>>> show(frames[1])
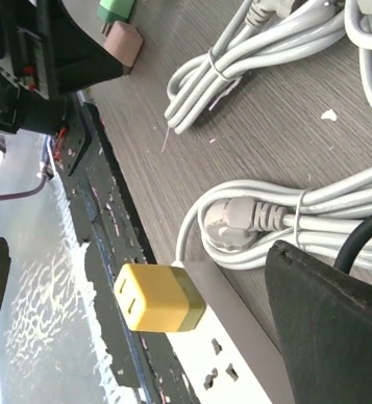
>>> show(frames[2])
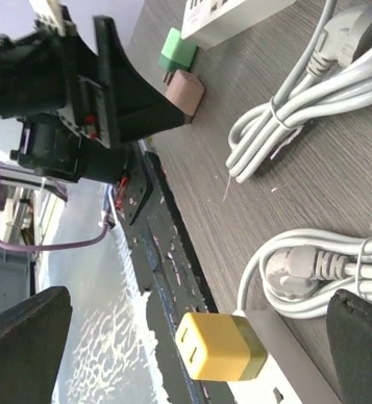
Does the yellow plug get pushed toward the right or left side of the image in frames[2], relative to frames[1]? right
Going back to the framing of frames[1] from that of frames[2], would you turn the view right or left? right
